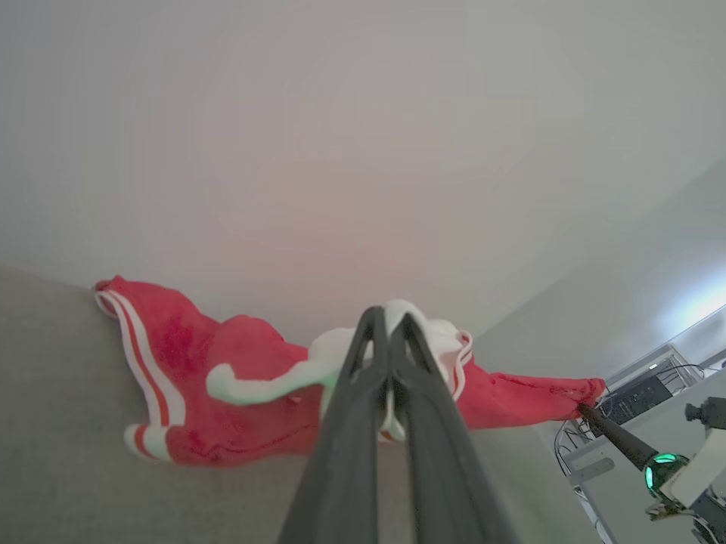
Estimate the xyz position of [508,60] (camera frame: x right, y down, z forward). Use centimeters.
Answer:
(12.7, -18.5, 31.0)

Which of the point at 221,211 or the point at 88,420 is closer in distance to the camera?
the point at 88,420

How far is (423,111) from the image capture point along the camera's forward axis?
1.056 ft

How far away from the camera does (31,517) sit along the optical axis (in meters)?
0.153

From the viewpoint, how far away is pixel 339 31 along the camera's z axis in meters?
0.257

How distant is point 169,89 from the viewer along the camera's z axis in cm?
25.5

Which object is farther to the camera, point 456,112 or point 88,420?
point 456,112

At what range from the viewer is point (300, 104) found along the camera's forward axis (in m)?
0.287

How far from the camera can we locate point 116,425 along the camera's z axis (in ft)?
0.663

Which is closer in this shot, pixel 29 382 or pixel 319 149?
pixel 29 382

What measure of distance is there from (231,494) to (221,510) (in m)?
0.010

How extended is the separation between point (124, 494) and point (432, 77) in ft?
1.115

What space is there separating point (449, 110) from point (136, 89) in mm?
243

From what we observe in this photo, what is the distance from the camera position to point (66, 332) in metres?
0.218

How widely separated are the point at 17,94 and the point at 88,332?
6.41 inches

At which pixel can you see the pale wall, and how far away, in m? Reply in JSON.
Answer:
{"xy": [390, 113], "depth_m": 0.313}

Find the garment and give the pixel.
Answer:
(254, 431)

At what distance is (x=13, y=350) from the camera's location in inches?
7.54

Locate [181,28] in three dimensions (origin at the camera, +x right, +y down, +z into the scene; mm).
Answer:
(-114, -153, 232)
